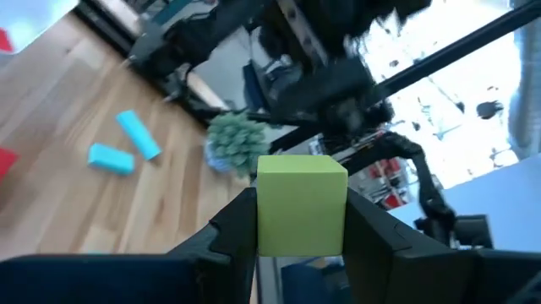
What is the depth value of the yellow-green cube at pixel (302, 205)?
about 9.0 centimetres
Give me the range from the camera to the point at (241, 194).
about 9.8 centimetres
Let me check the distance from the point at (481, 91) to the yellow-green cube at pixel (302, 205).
about 394.0 centimetres
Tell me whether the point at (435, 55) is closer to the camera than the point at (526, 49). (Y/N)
Y
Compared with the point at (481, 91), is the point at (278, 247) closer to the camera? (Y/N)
Y
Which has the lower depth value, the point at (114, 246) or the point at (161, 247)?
the point at (114, 246)
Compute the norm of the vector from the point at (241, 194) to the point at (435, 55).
about 71.3 centimetres
